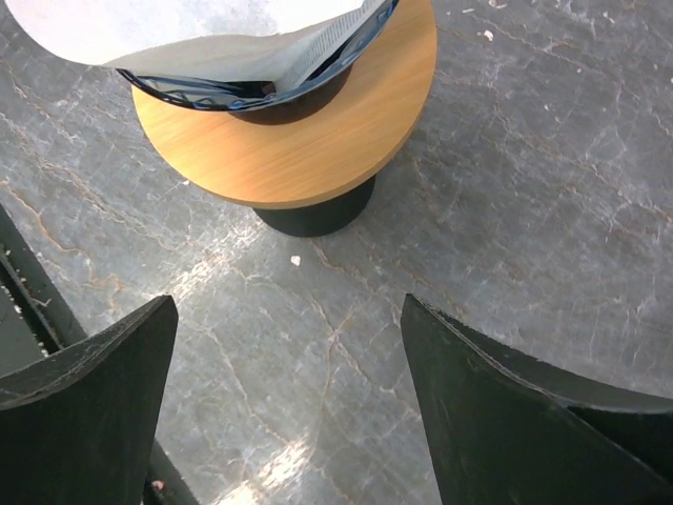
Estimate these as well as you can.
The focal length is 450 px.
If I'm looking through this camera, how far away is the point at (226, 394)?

roughly 29.8 centimeters

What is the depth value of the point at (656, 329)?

roughly 28.9 centimeters

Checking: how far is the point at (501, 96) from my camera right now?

roughly 31.5 centimeters

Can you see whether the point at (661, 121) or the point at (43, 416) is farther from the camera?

the point at (661, 121)

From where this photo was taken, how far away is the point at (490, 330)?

roughly 29.4 centimeters

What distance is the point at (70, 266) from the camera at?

roughly 31.6 centimeters

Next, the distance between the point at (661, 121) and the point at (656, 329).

roughly 13.2 centimeters

